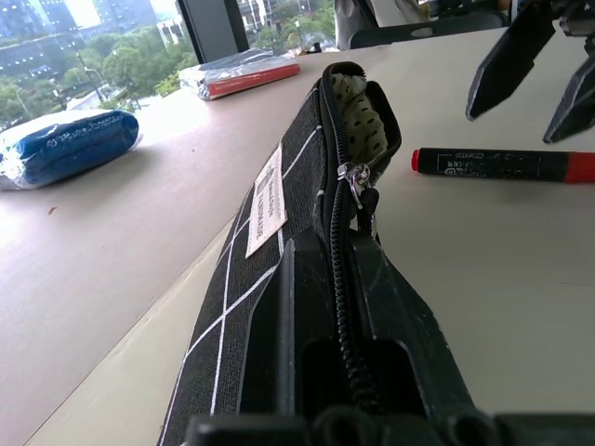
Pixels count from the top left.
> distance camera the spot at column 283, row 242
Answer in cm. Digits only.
12.6
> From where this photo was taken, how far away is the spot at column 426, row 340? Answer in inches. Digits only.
2.4
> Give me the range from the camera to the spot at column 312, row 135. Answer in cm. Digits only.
14.0
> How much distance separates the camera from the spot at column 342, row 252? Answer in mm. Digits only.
79
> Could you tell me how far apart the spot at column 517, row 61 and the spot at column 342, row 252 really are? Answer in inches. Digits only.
8.5
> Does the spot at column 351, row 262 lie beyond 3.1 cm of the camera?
Yep.
